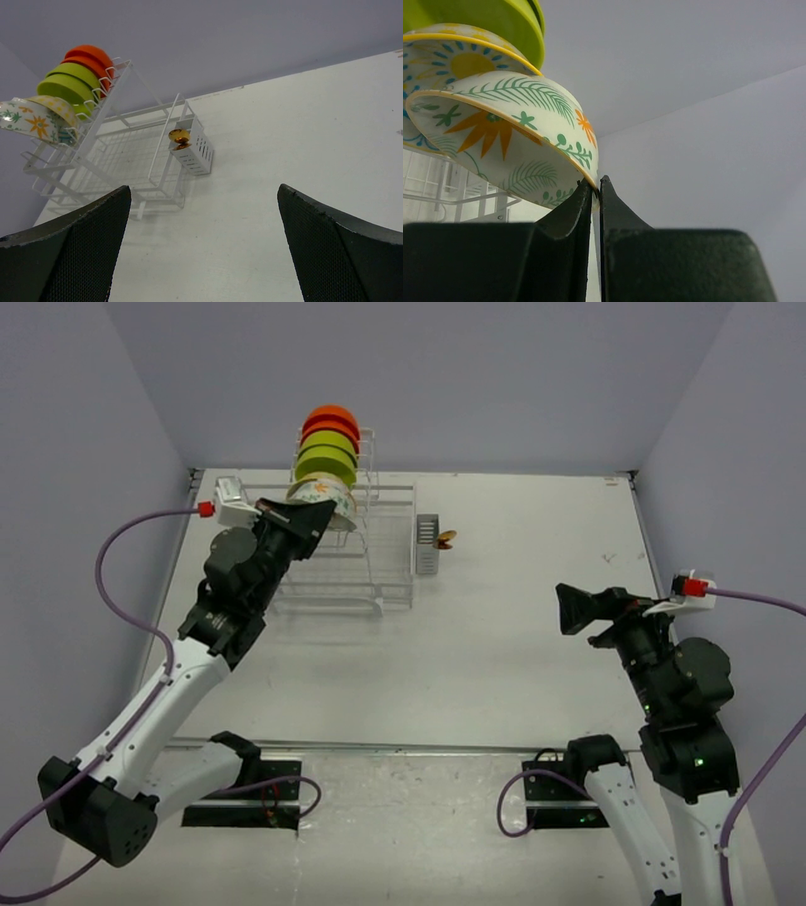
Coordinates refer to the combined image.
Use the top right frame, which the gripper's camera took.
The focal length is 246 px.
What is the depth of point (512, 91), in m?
0.111
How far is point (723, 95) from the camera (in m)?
0.876
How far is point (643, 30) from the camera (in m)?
0.579
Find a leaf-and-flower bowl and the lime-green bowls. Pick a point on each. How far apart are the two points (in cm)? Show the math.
Leaf-and-flower bowl: pixel (510, 144), depth ≈ 18.1 cm
Lime-green bowls: pixel (497, 19), depth ≈ 19.4 cm
Gap in the image plane ≈ 10.2 cm
Depth gap = 19.4 - 18.1 = 1.3 cm
Distance = sqrt(gap in the image plane^2 + depth gap^2) = sqrt(10.2^2 + 1.3^2) = 10.3 cm
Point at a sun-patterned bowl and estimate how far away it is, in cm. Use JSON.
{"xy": [447, 63], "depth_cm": 14.3}
